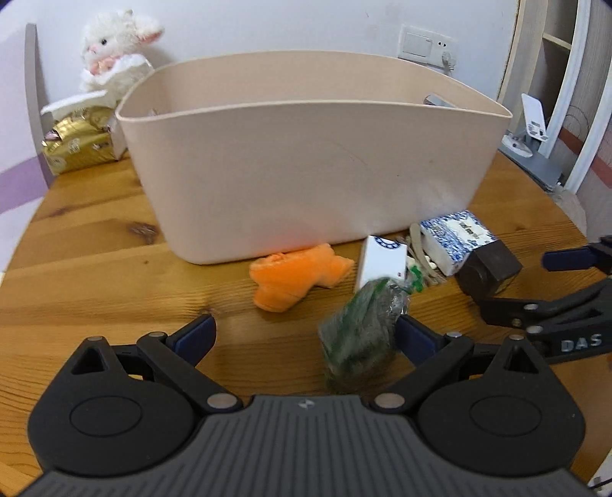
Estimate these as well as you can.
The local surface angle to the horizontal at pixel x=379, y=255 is 1 degree.
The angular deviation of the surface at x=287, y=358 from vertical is 90 degrees.
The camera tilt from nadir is 43 degrees.
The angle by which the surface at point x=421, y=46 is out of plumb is 1 degree.
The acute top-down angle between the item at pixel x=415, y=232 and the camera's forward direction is 27 degrees.
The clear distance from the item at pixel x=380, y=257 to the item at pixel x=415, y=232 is 0.011 m.
